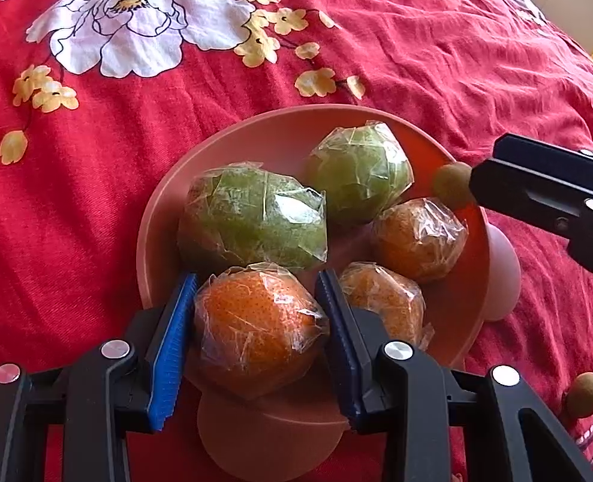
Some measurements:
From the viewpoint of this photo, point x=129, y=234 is 0.130 metres away.
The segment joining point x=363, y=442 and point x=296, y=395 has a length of 0.035 metres.
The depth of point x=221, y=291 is 0.099 metres.
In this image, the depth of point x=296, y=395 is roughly 0.122 metres.
